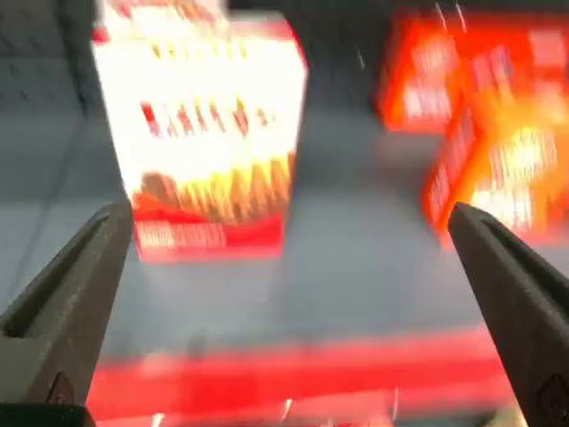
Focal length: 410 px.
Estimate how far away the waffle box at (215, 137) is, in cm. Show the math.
True size ≈ 11.2 cm
Edge pixels: (117, 158), (300, 119)
Size in pixels = √((300 - 117)² + (158 - 119)²) = 187 px
Depth = focal length · true size / size in pixels = 410 · 11.2 / 187 = 24.6 cm
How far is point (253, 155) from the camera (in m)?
0.26
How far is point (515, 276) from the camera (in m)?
0.09
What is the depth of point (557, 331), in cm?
7.8
